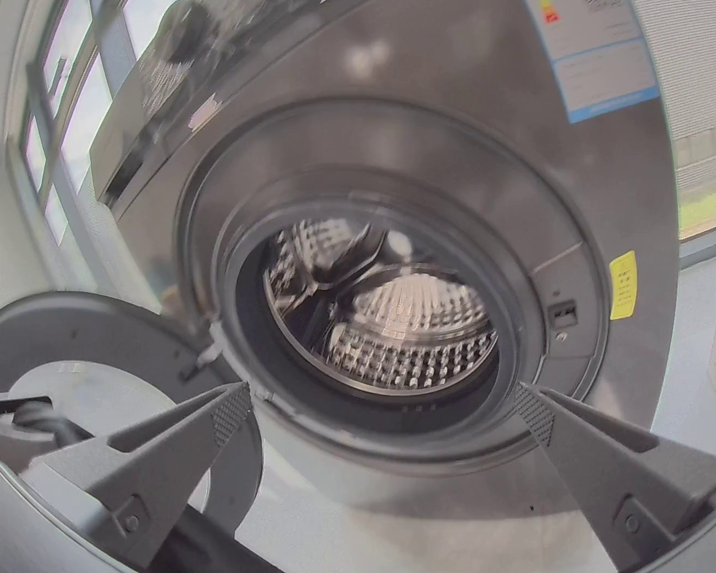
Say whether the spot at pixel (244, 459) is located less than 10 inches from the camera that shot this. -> no
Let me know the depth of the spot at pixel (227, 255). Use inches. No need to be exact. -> The camera is 11 inches from the spot at pixel (227, 255).
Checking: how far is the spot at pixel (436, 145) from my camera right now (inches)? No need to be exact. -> I'd say 6 inches.
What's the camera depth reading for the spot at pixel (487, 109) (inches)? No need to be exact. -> Estimated at 5 inches.
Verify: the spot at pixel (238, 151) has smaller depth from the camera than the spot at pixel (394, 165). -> no
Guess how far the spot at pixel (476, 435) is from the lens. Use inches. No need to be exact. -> It's about 12 inches away.
